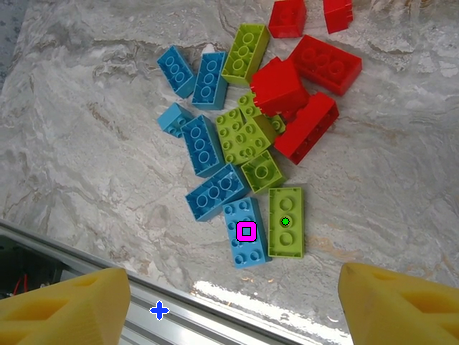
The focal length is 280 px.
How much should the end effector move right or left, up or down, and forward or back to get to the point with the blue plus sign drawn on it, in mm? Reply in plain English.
For the jaws to reach the point with the blue plus sign drawn on it, they need to travel 82 millimetres to the left, 207 millimetres down and 152 millimetres forward.
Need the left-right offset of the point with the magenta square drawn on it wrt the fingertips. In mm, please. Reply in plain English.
The left-right offset of the point with the magenta square drawn on it with respect to the end effector is 15 millimetres to the right.
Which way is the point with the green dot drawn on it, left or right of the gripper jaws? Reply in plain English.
Relative to the gripper, the point with the green dot drawn on it is on the right.
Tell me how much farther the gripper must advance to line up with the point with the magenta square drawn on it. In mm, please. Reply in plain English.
Along where the gripper points, the separation between its tips and the point with the magenta square drawn on it is 149 millimetres.
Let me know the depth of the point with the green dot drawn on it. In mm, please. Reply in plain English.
Along the camera's viewing axis, the point with the green dot drawn on it is 265 millimetres out.
